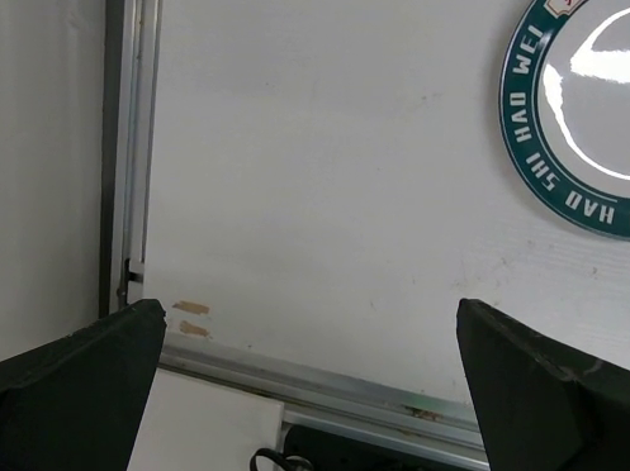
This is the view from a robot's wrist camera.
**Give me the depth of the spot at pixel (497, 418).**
~112 mm.

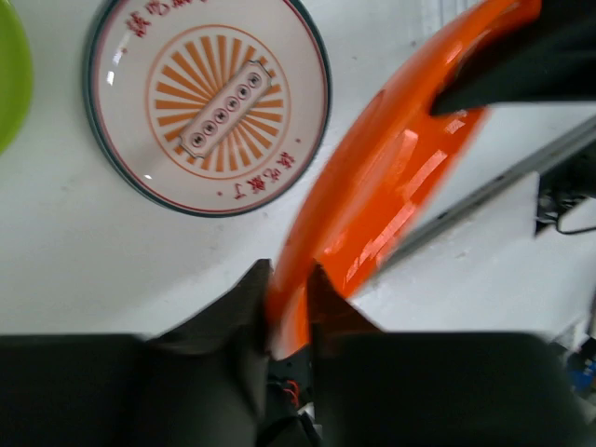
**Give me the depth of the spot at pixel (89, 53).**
~218 mm.

